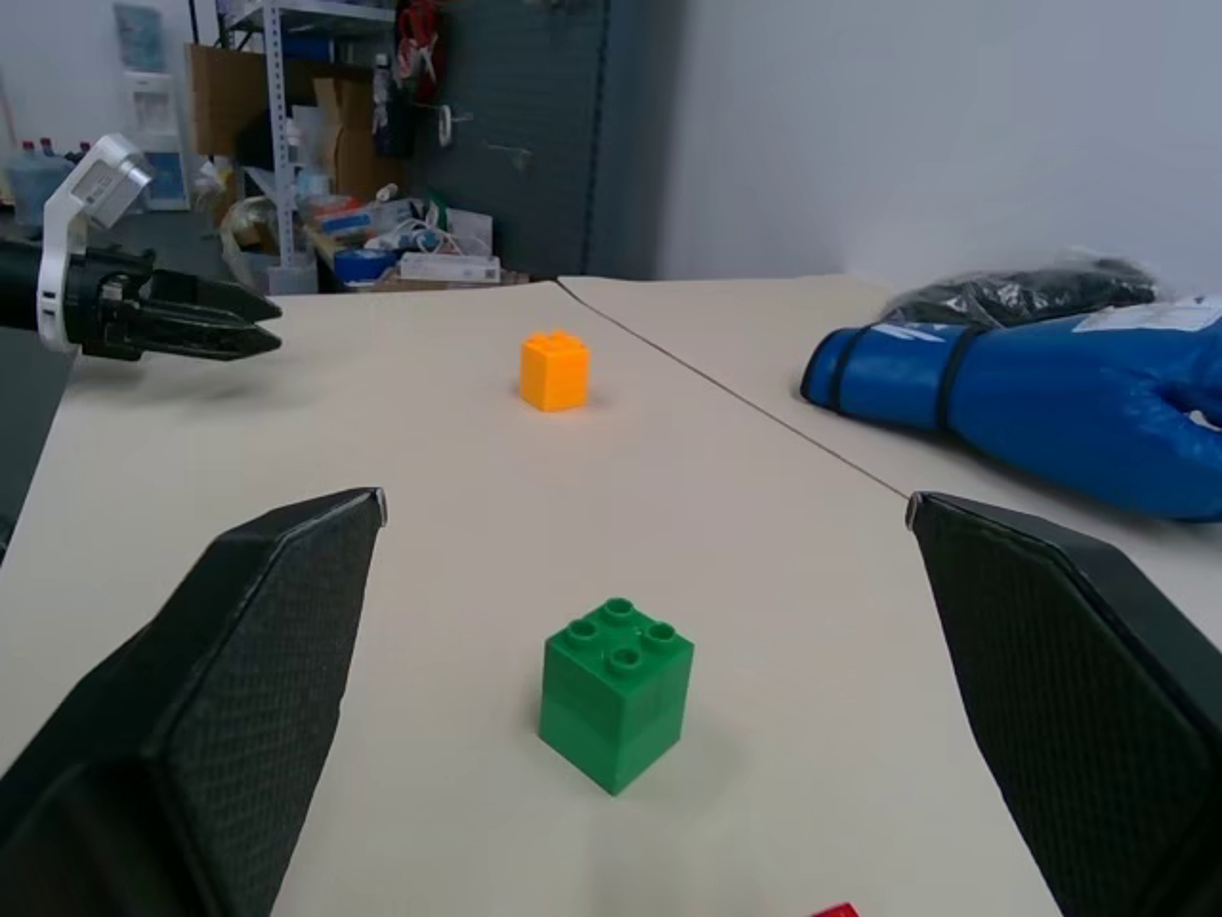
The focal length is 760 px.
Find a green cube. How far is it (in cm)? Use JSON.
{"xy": [615, 694], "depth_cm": 20.0}
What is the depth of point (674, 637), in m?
0.215
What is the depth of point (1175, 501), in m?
0.372
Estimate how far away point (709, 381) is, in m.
0.535
